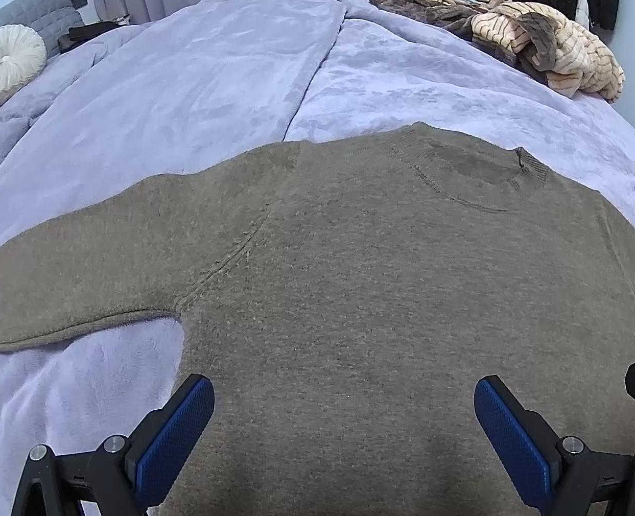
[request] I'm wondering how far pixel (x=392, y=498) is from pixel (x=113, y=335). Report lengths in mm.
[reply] Approximately 198 millimeters
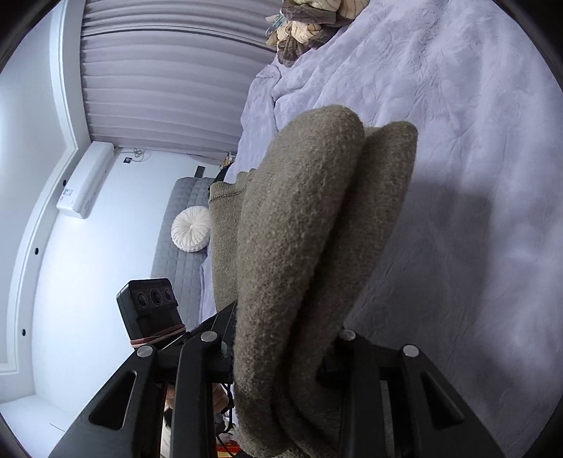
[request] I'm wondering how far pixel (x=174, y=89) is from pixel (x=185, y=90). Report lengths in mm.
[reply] Approximately 112 millimeters
